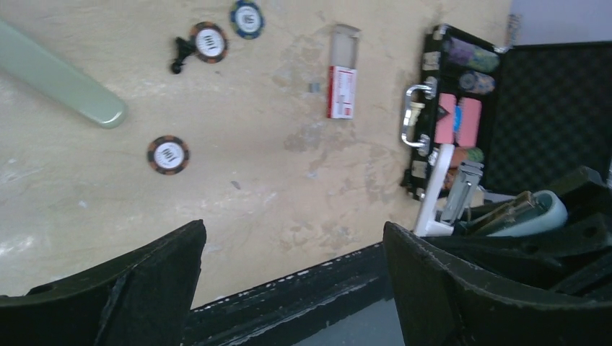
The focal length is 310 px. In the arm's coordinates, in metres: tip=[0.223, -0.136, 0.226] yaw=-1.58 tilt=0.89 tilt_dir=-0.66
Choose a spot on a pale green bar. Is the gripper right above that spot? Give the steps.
Pale green bar: pixel (61, 80)
Where the gripper would land: (174, 169)
Offset right in the picture ≈ -0.084 m
Offset up in the picture ≈ 0.077 m
Picture right, in the arm's axes = (cos(yaw), sin(yaw)) = (cos(-1.58), sin(-1.58)) = (-0.009, -1.000)
Picture up, in the arm's axes = (-sin(yaw), cos(yaw)) = (1.000, -0.009)
Move = offset right * picture right + offset up * picture up = -0.084 * (-0.009, -1.000) + 0.077 * (1.000, -0.009) = (0.078, 0.083) m
Target = tip + move = (0.223, -0.136) + (0.078, 0.083) = (0.301, -0.053) m
Distance to move = sqrt(0.078^2 + 0.083^2) = 0.114 m
Lined up (within 0.02 m)? 0.114 >= 0.02, so no
